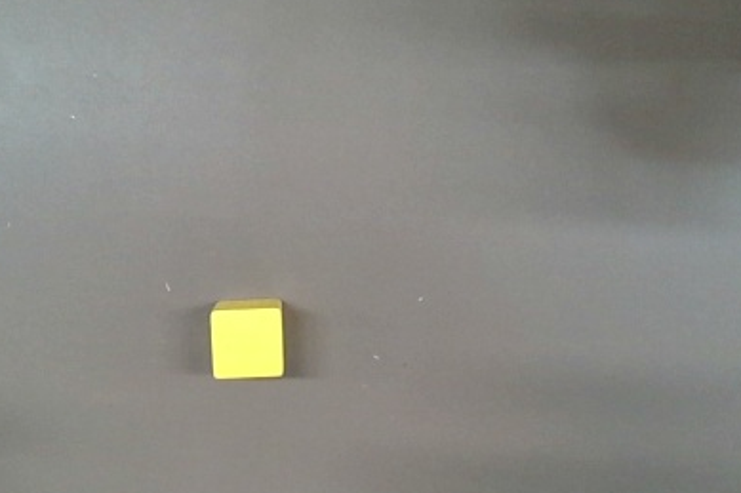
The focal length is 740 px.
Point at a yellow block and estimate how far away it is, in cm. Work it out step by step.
Pixel: (248, 326)
Edges: (246, 301), (246, 377)
Span in pixels = 377 − 301 = 76 px
True span ≈ 5.4 cm
Distance from the camera = focal length × true span ÷ span in pixels = 740 × 5.4 ÷ 76 = 52.6 cm
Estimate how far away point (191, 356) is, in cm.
57.1
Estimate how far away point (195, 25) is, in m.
0.530
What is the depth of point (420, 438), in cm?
57.4
